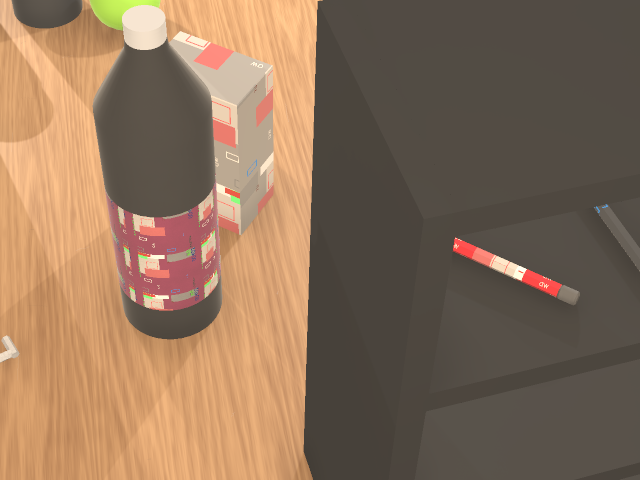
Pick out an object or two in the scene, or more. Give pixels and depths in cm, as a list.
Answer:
- bottle (160, 181): 88.9 cm

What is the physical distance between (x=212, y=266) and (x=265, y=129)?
0.147m

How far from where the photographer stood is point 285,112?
1.230 metres

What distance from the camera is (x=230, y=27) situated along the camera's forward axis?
1.320m

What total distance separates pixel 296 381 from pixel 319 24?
43.9 cm

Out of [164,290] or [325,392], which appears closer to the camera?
[325,392]

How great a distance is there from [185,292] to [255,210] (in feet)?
0.521

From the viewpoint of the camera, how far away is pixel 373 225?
612 mm

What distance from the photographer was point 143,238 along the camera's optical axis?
93.7cm

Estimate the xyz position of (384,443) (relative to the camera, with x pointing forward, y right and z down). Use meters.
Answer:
(0.686, 0.037, 0.117)

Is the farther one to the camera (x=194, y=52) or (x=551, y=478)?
(x=194, y=52)

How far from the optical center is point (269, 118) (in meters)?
1.069

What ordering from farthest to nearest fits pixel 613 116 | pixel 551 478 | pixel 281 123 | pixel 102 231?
pixel 281 123 → pixel 102 231 → pixel 551 478 → pixel 613 116

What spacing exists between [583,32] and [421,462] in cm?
30.4

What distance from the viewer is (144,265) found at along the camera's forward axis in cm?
96.2

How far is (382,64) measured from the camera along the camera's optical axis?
597 millimetres

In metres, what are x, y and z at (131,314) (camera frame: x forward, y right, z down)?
(1.029, -0.162, 0.064)

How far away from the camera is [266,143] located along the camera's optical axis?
42.71 inches
